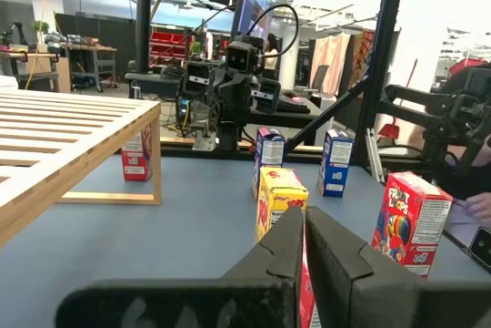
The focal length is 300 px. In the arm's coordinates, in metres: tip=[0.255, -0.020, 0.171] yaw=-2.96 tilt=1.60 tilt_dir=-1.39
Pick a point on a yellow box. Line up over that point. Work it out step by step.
Yellow box: at (284, 192)
Going straight down, the gripper lands: below the image
Error right in the image ~ 0.004 m
Error up in the image ~ 0.182 m
Image right, in the arm's axes = (cos(yaw), sin(yaw)) = (cos(-2.96), sin(-2.96)) = (-0.984, -0.181)
Image up, in the arm's axes = (-sin(yaw), cos(yaw)) = (0.181, -0.984)
Move = error right * image right + error up * image up = 0.004 * (-0.984, -0.181) + 0.182 * (0.181, -0.984) = (0.029, -0.180) m
New position = tip + move = (0.255, -0.020) + (0.029, -0.180) = (0.284, -0.200) m
Length of the move = sqrt(0.029**2 + (-0.180)**2) = 0.182 m
Lined up before moving (within 0.02 m)? 0.182 >= 0.02, so no
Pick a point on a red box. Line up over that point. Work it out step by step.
Red box: at (415, 209)
Going straight down, the gripper lands: below the image
Error right in the image ~ 0.161 m
Error up in the image ~ 0.212 m
Image right, in the arm's axes = (cos(yaw), sin(yaw)) = (cos(-2.96), sin(-2.96)) = (-0.984, -0.181)
Image up, in the arm's axes = (-sin(yaw), cos(yaw)) = (0.181, -0.984)
Move = error right * image right + error up * image up = 0.161 * (-0.984, -0.181) + 0.212 * (0.181, -0.984) = (-0.120, -0.238) m
New position = tip + move = (0.255, -0.020) + (-0.120, -0.238) = (0.135, -0.258) m
Length of the move = sqrt((-0.120)**2 + (-0.238)**2) = 0.267 m
Lined up before moving (within 0.02 m)? 0.267 >= 0.02, so no
